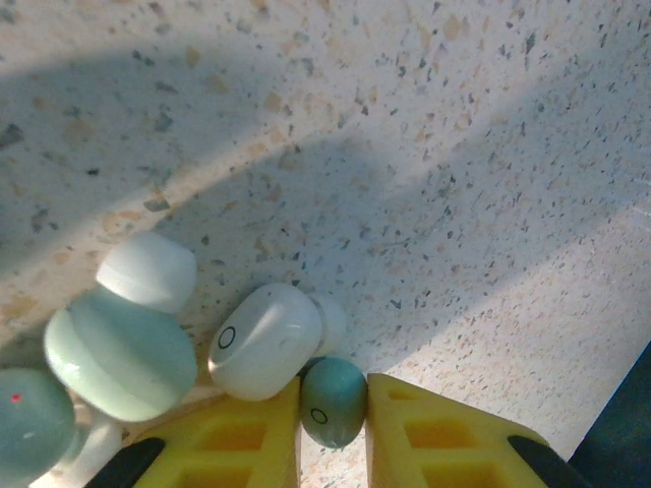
Camera-to-point at (230, 186) range? No need to be exact.

0.06 metres.

the small teal earbud near (333, 400) further from lens than the pale green earbud near (121, 351)

Yes.

Depth check: which is nearer the camera, the white earbud near (267, 341) or the point at (536, 119)?

The white earbud near (267, 341).

Please tell me the depth of the point at (458, 336) as seen from the camera. No need to be exact.

0.13 metres.

